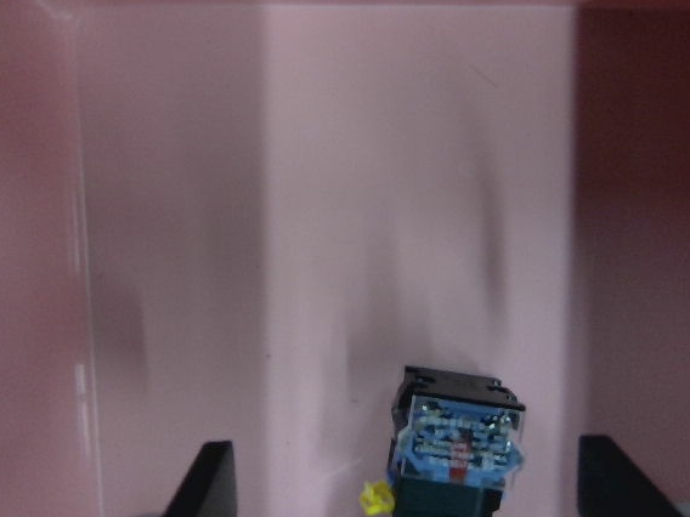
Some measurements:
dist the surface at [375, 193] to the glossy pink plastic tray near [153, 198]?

70 mm

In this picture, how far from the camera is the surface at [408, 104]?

176 mm

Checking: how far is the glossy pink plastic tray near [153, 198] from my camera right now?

180 mm

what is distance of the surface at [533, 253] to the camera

181 mm

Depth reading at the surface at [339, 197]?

180 mm

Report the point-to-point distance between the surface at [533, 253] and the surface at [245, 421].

109 mm

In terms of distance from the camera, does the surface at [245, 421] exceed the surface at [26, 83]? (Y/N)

Y

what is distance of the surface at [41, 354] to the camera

168 mm

